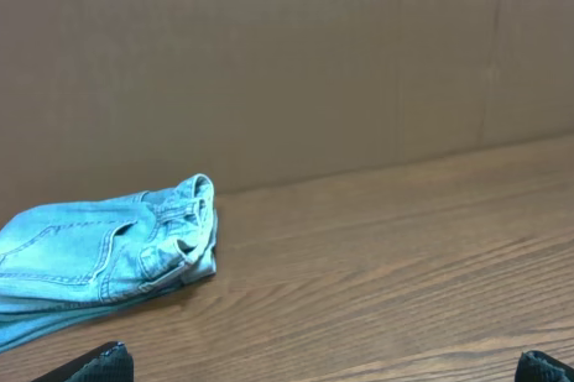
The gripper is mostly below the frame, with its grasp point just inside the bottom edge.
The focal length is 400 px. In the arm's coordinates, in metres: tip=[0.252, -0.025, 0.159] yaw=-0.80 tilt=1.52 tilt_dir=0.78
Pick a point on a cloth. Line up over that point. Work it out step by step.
Cloth: pixel (82, 258)
Where the gripper would land: below the picture
Offset right in the picture ≈ -0.278 m
Offset up in the picture ≈ 0.289 m
Picture right, in the arm's axes = (cos(yaw), sin(yaw)) = (cos(-0.80), sin(-0.80)) = (0.697, -0.717)
Picture up, in the arm's axes = (-sin(yaw), cos(yaw)) = (0.717, 0.697)
Move = offset right · picture right + offset up · picture up = -0.278 · (0.697, -0.717) + 0.289 · (0.717, 0.697) = (0.013, 0.401) m
New position = tip + move = (0.252, -0.025) + (0.013, 0.401) = (0.265, 0.376) m
Length of the move = √(0.013² + 0.401²) = 0.401 m
Lined up already (within 0.02 m)? 0.401 ≥ 0.02, so no
